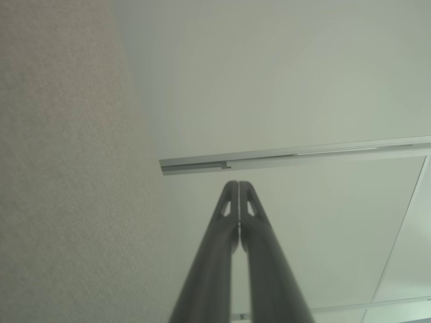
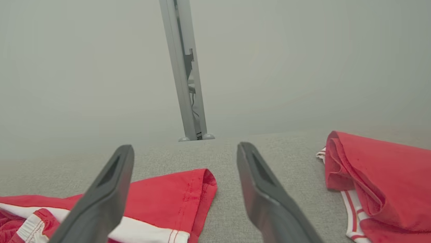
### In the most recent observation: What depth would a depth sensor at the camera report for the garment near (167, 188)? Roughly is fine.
12 inches.

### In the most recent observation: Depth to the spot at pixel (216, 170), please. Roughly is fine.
15 inches.

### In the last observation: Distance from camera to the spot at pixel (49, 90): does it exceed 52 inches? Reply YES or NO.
NO.

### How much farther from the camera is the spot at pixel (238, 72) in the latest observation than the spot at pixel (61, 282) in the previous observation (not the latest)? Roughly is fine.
21 inches.

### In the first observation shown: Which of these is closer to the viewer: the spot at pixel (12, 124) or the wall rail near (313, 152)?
The spot at pixel (12, 124).

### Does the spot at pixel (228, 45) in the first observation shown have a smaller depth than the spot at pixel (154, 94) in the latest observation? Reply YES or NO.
YES.

